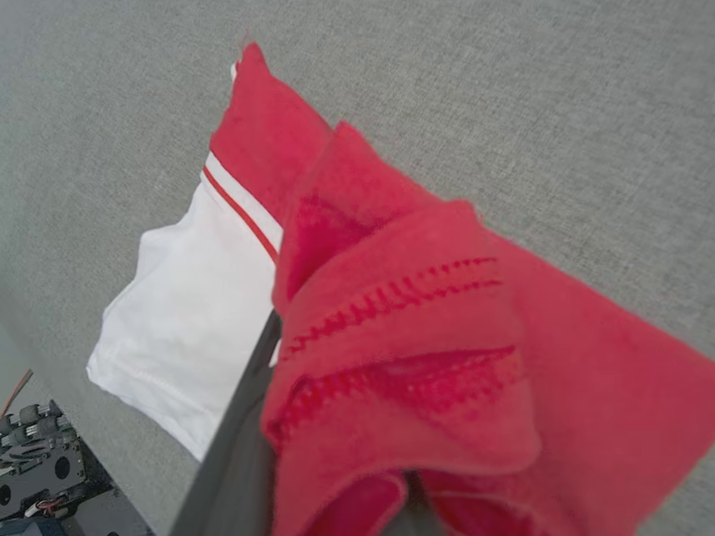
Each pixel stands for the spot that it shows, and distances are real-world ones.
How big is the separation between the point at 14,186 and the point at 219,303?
24.2cm

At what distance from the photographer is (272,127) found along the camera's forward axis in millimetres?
180

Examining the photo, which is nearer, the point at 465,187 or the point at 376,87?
the point at 465,187

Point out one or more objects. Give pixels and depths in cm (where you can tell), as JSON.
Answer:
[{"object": "white sleeve", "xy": [186, 312], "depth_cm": 17.7}, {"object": "red fabric", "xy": [410, 336]}]

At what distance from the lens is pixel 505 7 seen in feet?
0.650

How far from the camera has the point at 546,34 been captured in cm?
19.0

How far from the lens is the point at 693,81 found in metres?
0.172

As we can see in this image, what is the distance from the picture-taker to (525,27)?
193 mm

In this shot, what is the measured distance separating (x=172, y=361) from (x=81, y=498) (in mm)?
447

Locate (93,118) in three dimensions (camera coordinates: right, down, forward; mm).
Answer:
(-182, -104, 259)

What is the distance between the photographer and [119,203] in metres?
0.236

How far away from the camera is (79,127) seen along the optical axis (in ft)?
0.859

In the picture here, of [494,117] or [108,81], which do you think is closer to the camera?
[494,117]

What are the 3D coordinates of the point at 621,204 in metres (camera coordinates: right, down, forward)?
(0.096, -0.023, 0.166)

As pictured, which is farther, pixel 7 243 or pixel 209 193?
pixel 7 243

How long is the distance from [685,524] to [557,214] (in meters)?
0.110

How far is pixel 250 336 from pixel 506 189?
0.121 m

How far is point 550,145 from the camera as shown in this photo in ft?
0.579
